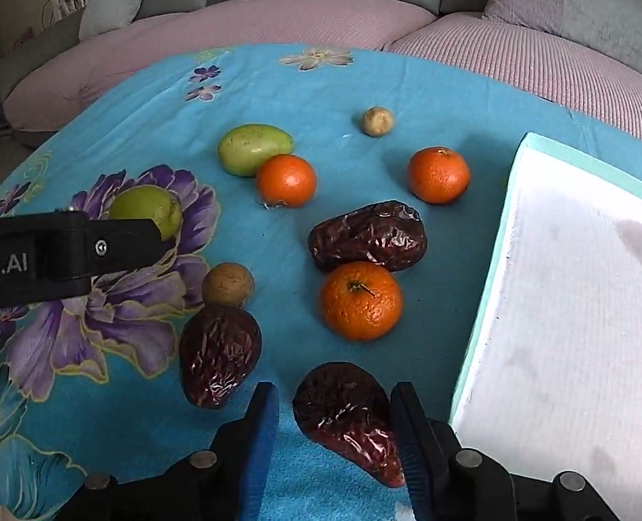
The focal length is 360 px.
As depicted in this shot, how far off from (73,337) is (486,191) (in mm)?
272

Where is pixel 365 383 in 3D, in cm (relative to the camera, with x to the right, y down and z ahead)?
(1.6, 4.3, 12.0)

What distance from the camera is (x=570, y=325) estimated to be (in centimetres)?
14.8

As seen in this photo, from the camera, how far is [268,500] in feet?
0.370

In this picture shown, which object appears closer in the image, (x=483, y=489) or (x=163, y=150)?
(x=483, y=489)

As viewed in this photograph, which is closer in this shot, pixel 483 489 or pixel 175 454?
pixel 483 489

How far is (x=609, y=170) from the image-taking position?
18.7 centimetres

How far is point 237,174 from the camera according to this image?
0.784 feet

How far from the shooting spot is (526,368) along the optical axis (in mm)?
137

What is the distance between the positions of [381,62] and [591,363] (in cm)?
36.1

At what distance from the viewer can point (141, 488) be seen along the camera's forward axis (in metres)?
0.064

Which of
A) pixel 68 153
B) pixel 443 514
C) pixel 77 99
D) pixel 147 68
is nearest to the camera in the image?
pixel 443 514

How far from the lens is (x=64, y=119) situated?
824mm

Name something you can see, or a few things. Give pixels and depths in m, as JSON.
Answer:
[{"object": "tray", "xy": [624, 343], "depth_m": 0.136}, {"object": "date", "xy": [348, 422], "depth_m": 0.110}]

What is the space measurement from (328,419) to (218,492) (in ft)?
0.175

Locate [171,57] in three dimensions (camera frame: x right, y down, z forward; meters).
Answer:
(-0.233, -0.326, 0.462)

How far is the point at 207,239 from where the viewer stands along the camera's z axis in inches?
8.03

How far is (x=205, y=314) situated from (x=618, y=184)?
0.278m
